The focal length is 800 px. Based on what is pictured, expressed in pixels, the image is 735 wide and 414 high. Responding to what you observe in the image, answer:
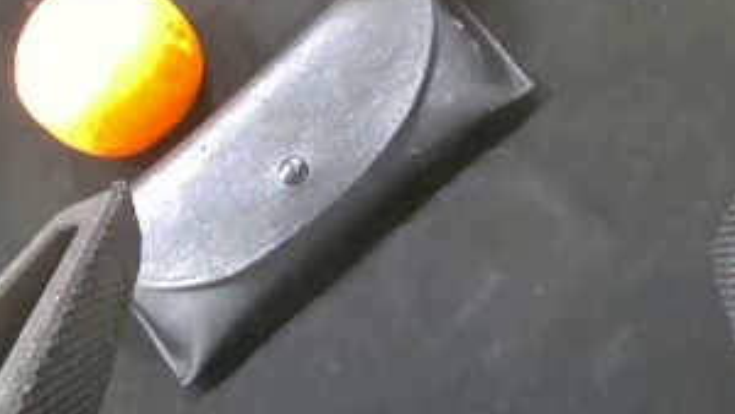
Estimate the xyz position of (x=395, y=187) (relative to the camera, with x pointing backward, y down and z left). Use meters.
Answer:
(-0.272, -0.006, -0.010)

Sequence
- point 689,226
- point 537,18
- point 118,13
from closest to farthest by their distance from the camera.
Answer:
1. point 689,226
2. point 537,18
3. point 118,13

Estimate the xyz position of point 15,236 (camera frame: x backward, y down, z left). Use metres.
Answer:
(-0.361, 0.014, 0.160)

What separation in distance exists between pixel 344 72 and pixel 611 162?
94 mm

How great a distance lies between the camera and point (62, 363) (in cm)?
10.8

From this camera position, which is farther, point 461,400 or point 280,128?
point 280,128

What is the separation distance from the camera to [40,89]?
0.318 meters

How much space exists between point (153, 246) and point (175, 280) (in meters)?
0.016

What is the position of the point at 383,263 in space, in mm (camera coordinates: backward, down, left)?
(-275, 20, -5)

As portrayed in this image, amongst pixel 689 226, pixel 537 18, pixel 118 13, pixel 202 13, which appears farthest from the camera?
pixel 202 13

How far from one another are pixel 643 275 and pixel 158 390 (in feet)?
0.578

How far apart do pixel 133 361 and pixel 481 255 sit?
0.141m

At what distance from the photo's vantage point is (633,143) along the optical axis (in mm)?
256

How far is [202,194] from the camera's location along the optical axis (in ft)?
0.913

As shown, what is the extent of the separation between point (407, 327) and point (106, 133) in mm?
148

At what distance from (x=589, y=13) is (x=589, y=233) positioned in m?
0.083

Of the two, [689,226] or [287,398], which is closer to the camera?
[689,226]

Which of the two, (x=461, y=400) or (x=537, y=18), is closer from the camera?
(x=461, y=400)

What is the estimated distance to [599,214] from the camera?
0.823 feet

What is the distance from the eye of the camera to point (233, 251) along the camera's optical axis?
269 mm

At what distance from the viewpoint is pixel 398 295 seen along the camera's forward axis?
0.878ft

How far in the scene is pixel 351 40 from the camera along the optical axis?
277 mm

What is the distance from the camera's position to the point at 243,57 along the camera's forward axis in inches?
13.77
